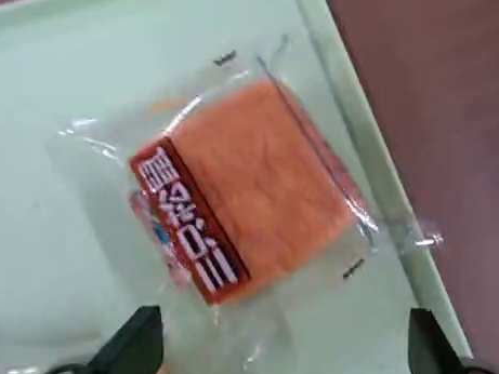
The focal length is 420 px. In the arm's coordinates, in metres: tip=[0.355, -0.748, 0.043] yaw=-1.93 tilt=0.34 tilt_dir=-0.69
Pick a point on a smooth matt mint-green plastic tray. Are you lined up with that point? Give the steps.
Smooth matt mint-green plastic tray: pixel (88, 49)
Spot straight below the gripper: (283, 303)
Gap right in the image ~ -0.102 m
Gap up in the image ~ 0.125 m
Image right, in the arm's axes = (cos(yaw), sin(yaw)) = (cos(-1.93), sin(-1.93)) = (-0.352, -0.936)
Image up, in the arm's axes = (-sin(yaw), cos(yaw)) = (0.936, -0.352)
Move = gap right * image right + gap up * image up = -0.102 * (-0.352, -0.936) + 0.125 * (0.936, -0.352) = (0.153, 0.051) m
Target = tip + move = (0.355, -0.748) + (0.153, 0.051) = (0.508, -0.697) m
Distance to move = sqrt(0.153**2 + 0.051**2) = 0.161 m
Lined up (within 0.02 m)? 0.161 >= 0.02, so no
